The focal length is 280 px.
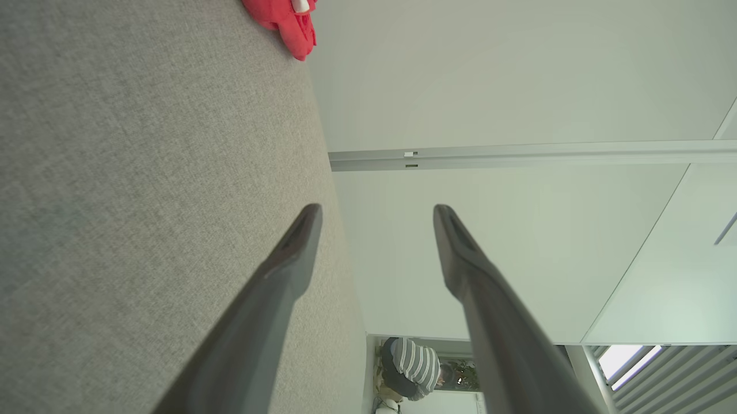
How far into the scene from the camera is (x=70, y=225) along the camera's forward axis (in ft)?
0.316

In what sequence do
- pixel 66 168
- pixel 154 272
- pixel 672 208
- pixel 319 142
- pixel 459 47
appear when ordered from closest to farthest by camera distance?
1. pixel 66 168
2. pixel 154 272
3. pixel 319 142
4. pixel 459 47
5. pixel 672 208

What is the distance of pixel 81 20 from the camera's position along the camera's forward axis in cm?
9.8

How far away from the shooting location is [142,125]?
12.4cm

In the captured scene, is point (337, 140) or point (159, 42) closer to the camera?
point (159, 42)

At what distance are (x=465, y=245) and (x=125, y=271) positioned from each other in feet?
0.456

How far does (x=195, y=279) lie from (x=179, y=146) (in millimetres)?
74

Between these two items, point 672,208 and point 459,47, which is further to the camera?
point 672,208

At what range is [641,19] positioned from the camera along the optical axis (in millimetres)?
441

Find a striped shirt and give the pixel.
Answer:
[411,368]

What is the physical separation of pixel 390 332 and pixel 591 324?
0.747 m

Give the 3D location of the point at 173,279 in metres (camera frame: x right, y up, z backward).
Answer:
(-0.100, -0.042, -0.141)

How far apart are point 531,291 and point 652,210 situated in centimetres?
38.5

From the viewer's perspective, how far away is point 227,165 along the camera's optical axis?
181mm

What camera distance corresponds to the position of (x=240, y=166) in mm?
195

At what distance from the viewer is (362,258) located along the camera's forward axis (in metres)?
0.953

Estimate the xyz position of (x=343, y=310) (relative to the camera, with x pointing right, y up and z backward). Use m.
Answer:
(-0.040, -0.180, -0.445)

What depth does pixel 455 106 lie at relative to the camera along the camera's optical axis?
0.606 m

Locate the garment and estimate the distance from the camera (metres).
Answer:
[288, 23], 0.218 metres
